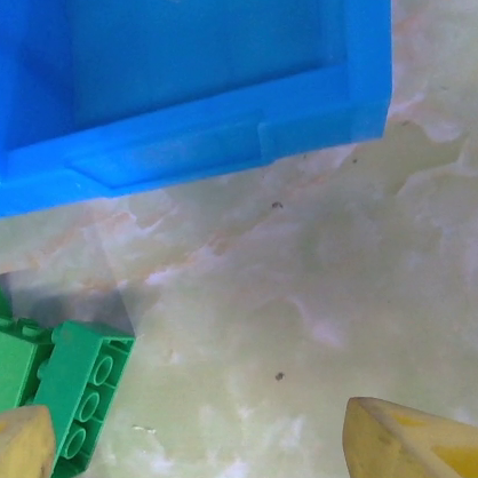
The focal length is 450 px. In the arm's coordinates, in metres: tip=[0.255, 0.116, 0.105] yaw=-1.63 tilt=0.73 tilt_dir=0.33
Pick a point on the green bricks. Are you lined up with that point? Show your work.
Green bricks: pixel (16, 368)
Going straight down, the gripper lands at: (273, 389)
Offset right in the image ~ -0.099 m
Offset up in the image ~ 0.010 m
Image right, in the arm's axes = (cos(yaw), sin(yaw)) = (cos(-1.63), sin(-1.63)) = (-0.059, -0.998)
Image up, in the arm's axes = (-sin(yaw), cos(yaw)) = (0.998, -0.059)
Move = offset right * image right + offset up * image up = -0.099 * (-0.059, -0.998) + 0.010 * (0.998, -0.059) = (0.016, 0.098) m
Goal = tip + move = (0.255, 0.116) + (0.016, 0.098) = (0.271, 0.214) m
Distance to move = sqrt(0.016**2 + 0.098**2) = 0.099 m
Lined up (within 0.02 m)? 0.099 >= 0.02, so no
